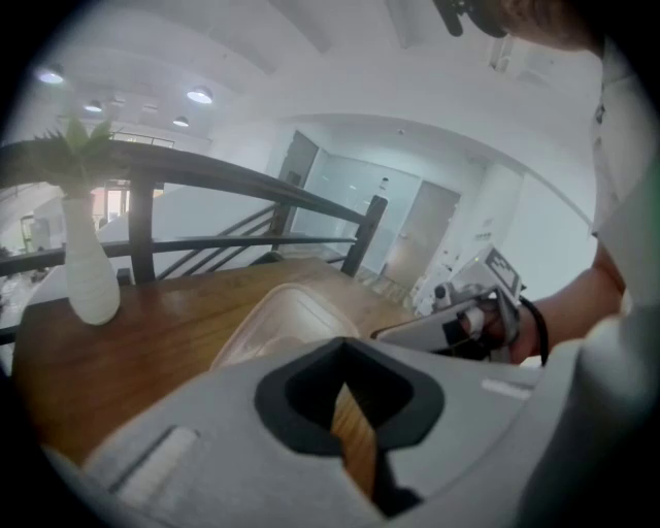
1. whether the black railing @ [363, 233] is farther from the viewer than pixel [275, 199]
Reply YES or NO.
YES
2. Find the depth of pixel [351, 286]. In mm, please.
654 millimetres
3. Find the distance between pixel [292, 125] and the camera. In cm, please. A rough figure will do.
263 centimetres
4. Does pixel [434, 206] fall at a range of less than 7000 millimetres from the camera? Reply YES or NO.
YES
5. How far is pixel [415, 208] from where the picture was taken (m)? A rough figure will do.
3.25 metres
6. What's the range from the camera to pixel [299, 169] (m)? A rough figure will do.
3.49 metres
